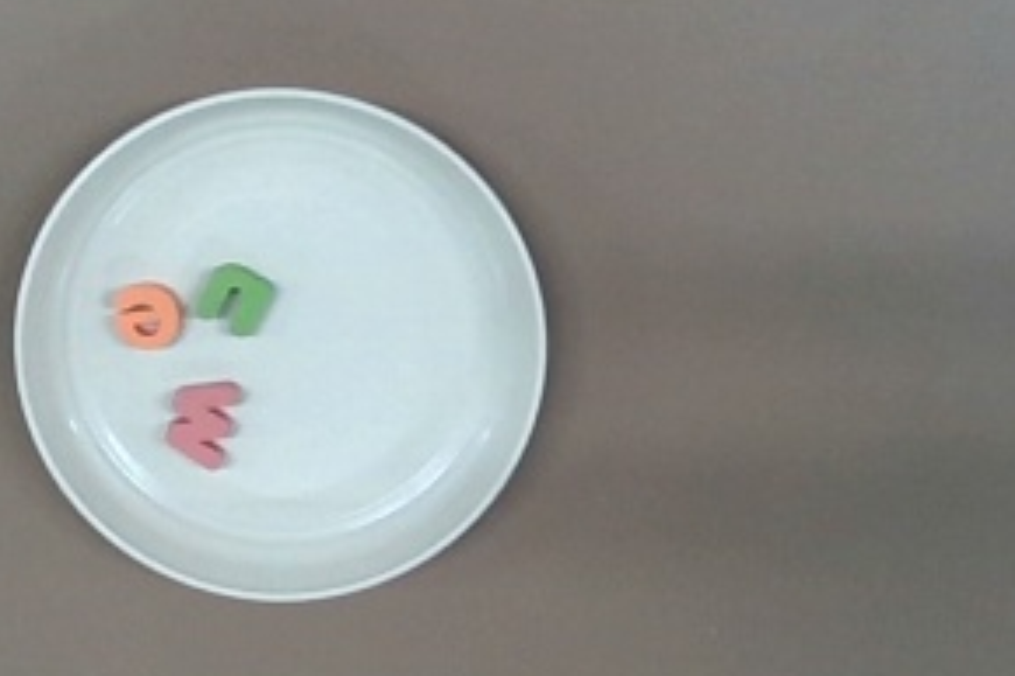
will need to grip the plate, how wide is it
0.198 m.
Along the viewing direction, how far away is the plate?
0.535 m.
